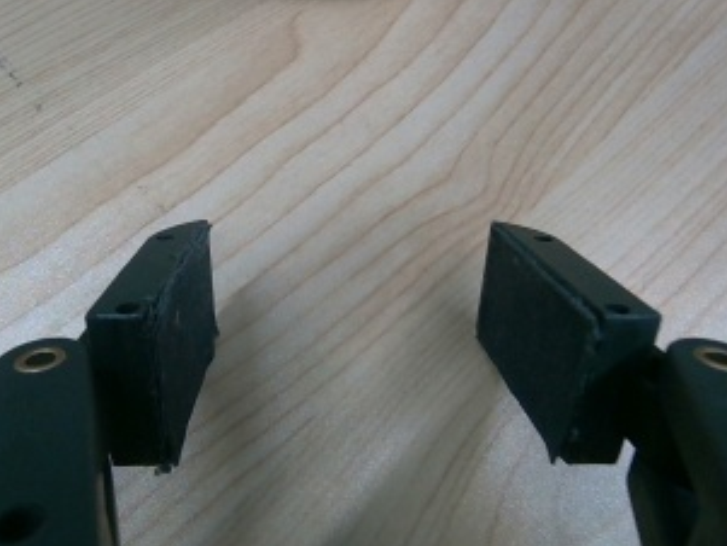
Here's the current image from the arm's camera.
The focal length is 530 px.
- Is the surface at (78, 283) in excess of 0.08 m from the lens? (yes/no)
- yes
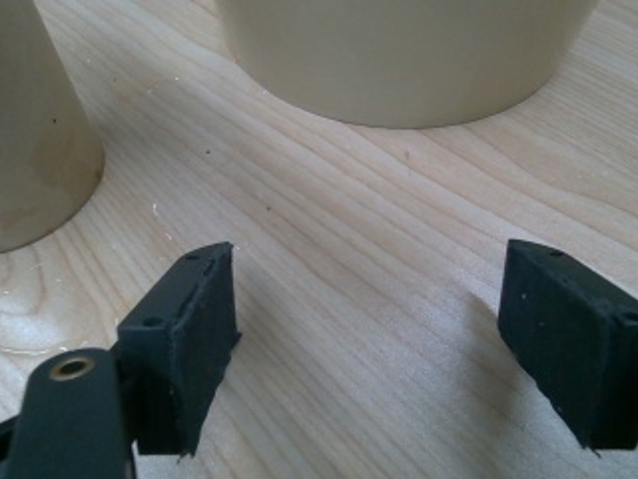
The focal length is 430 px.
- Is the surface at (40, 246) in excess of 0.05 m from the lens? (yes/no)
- yes
